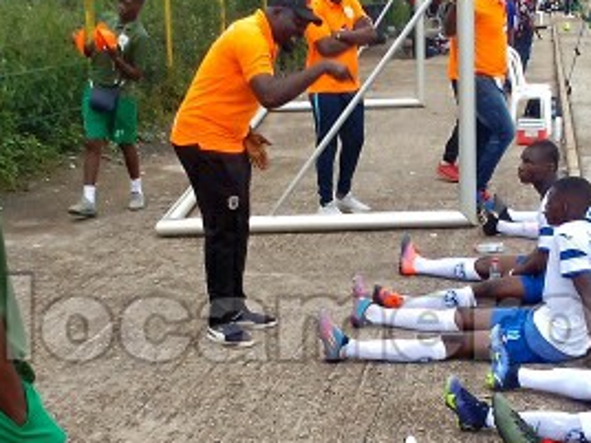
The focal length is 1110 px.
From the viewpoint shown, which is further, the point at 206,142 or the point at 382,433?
the point at 206,142

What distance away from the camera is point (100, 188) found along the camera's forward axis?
33.3ft

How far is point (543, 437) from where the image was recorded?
444 centimetres

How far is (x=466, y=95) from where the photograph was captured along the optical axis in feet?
26.2

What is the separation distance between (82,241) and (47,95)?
334 centimetres

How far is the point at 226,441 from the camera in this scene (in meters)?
4.67

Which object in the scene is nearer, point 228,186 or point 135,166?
point 228,186

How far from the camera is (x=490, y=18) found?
9.08 meters

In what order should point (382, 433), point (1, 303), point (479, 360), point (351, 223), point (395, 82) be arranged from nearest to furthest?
point (1, 303), point (382, 433), point (479, 360), point (351, 223), point (395, 82)

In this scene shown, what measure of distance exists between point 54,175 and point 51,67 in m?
1.19

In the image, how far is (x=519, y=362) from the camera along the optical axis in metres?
5.36

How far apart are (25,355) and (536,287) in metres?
4.25

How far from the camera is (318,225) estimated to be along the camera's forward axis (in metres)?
8.28

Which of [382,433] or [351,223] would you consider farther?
[351,223]

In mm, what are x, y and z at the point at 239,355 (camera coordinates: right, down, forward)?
(-292, 701, 5739)

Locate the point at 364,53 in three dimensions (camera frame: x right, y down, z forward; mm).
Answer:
(1364, -3232, 21795)

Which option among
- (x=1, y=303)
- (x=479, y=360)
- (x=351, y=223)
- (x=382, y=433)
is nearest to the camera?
(x=1, y=303)

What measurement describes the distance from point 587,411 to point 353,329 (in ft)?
5.40

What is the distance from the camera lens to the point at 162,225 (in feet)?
27.3

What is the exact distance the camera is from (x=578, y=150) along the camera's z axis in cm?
1161

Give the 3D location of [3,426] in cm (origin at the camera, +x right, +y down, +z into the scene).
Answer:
(-63, 45, 241)

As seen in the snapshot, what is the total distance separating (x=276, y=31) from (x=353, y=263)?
199 cm

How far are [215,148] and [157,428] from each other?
1.71 m
